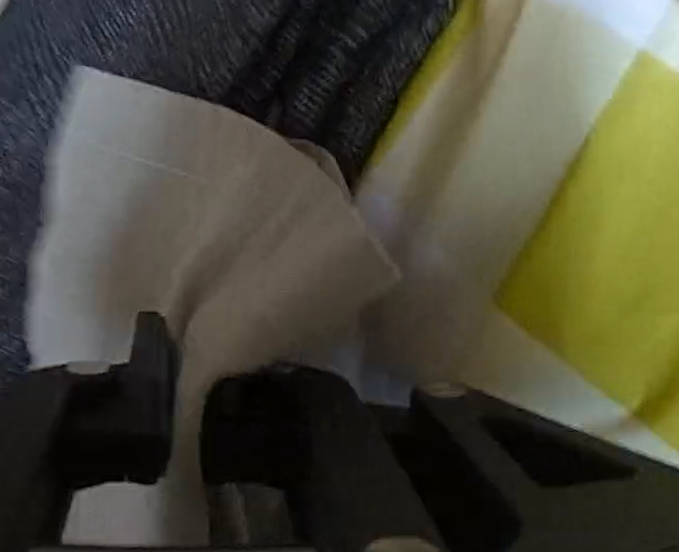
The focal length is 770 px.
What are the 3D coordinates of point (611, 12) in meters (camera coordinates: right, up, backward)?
(0.055, 0.048, -0.141)

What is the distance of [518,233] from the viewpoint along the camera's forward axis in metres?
0.14

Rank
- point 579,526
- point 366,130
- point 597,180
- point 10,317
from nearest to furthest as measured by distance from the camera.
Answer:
point 579,526, point 597,180, point 366,130, point 10,317

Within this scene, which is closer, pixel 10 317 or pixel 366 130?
pixel 366 130

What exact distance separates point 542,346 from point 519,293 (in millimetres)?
11

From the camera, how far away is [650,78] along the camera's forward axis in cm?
13.3

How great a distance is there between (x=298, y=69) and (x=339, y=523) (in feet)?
0.47

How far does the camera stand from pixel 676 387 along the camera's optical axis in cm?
11.7

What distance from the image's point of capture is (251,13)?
0.608 feet

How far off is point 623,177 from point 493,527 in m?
0.08

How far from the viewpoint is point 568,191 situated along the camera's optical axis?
0.14 metres

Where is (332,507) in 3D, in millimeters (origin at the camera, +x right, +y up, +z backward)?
(0, -21, -70)

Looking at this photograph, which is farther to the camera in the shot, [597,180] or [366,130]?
[366,130]

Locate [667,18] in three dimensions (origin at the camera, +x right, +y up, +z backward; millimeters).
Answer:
(64, 45, -133)

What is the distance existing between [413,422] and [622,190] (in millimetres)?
63

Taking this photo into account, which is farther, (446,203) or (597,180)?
(446,203)

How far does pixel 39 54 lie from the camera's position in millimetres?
275

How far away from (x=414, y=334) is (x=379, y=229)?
3.0 cm

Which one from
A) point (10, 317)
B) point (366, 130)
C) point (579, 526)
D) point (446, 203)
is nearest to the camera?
point (579, 526)

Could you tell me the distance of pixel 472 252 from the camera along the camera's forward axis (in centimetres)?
15.1

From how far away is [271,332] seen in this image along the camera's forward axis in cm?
12.5

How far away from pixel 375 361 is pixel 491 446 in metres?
0.08

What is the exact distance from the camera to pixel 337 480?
75mm
